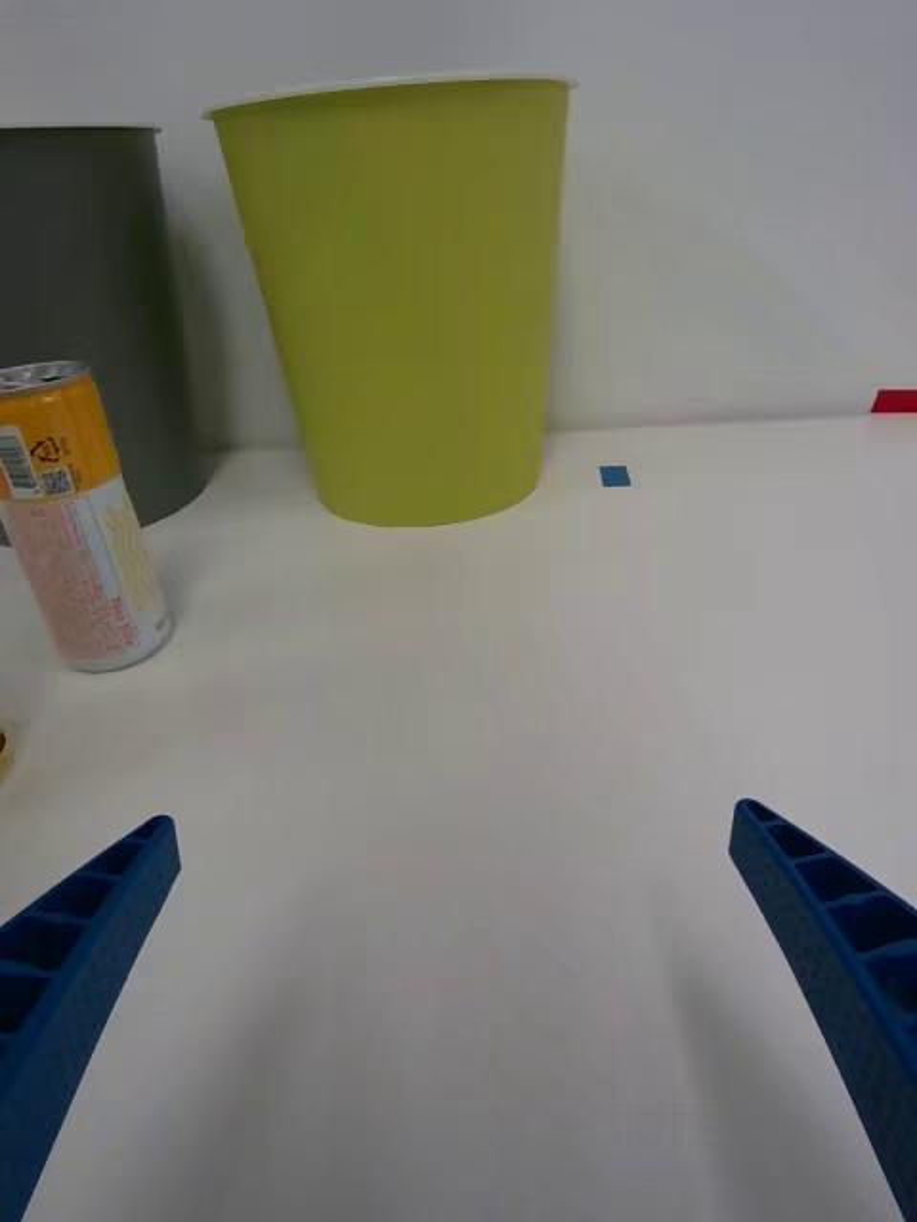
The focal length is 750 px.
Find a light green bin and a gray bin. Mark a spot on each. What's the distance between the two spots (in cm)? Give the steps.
Light green bin: at (409, 296), depth ~ 39.2 cm
Gray bin: at (86, 308), depth ~ 42.4 cm
Offset in the image plane ~ 18.7 cm
Depth offset = 42.4 - 39.2 = 3.2 cm
Distance = sqrt(offset in the image plane**2 + depth offset**2) = sqrt(18.7**2 + 3.2**2) = 19.0 cm
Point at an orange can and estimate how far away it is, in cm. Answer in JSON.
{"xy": [81, 518], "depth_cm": 31.5}
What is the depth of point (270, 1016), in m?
0.20
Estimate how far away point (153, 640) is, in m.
0.36
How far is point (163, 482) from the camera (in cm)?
50.5
